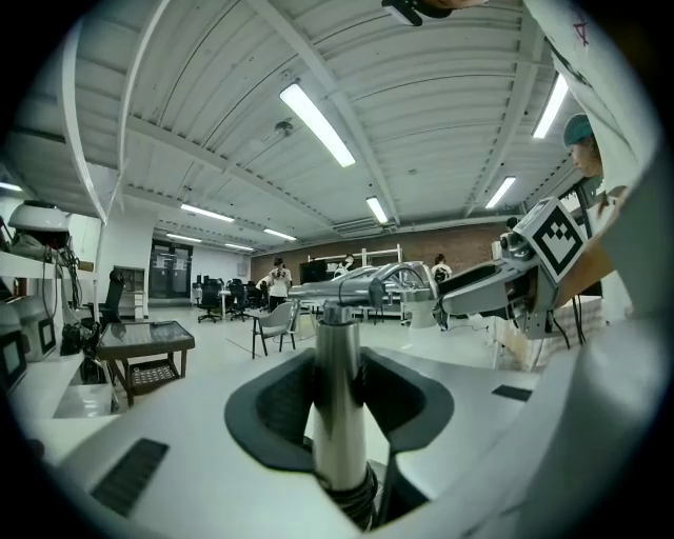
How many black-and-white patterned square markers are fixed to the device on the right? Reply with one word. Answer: One
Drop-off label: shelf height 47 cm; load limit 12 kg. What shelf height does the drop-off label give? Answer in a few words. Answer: 47 cm
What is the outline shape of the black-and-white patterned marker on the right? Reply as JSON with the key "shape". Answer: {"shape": "square"}
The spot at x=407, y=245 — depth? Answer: Roughly 14.1 feet from the viewpoint.
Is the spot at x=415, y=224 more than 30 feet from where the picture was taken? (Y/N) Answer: N.
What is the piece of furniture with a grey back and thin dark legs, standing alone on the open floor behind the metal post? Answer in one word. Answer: Chair
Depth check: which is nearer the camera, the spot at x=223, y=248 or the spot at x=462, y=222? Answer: I'd say the spot at x=462, y=222.
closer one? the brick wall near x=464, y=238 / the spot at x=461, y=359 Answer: The spot at x=461, y=359 is in front.
